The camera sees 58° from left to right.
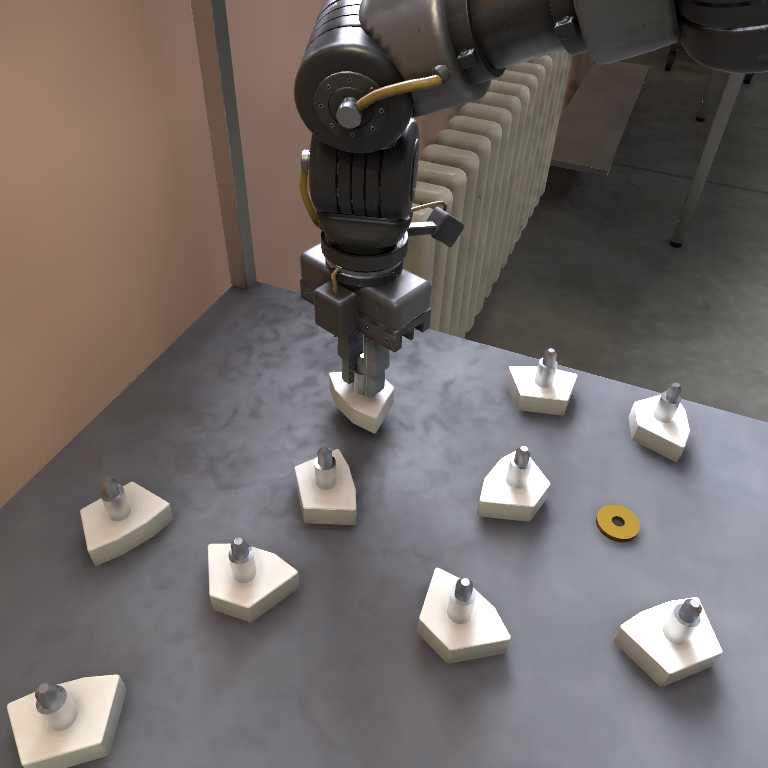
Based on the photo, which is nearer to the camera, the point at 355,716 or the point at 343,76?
the point at 343,76

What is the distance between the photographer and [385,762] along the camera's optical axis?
1.473 ft

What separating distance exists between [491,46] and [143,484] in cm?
45.2

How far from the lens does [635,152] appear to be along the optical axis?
3207 mm

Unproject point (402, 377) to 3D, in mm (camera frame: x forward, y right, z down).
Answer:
(727, 20, -7)

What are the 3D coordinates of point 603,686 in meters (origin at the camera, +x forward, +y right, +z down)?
(0.490, 0.157, 0.216)

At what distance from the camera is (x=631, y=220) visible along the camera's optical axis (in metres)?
2.73

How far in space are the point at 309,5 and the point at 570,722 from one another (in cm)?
89.8

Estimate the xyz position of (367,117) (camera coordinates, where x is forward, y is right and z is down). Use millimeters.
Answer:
(423, -10, -164)

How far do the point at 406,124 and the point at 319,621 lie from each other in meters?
0.36

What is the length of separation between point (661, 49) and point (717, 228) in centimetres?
231.1

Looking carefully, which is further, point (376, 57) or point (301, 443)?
point (301, 443)

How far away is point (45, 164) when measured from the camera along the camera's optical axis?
0.59 metres

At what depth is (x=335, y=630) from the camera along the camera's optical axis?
516 mm

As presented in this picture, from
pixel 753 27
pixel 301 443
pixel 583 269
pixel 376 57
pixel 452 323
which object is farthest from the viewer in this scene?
pixel 583 269

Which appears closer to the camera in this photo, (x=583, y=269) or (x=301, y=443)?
(x=301, y=443)

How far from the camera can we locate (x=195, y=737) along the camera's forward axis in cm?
45.7

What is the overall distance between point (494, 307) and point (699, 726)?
1867 millimetres

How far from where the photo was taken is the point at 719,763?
1.492ft

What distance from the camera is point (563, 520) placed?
597 mm

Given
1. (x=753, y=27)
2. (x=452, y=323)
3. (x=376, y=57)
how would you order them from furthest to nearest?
(x=452, y=323) > (x=376, y=57) > (x=753, y=27)

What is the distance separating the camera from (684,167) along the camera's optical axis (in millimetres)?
3103

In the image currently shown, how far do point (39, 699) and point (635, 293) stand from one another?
227.0cm
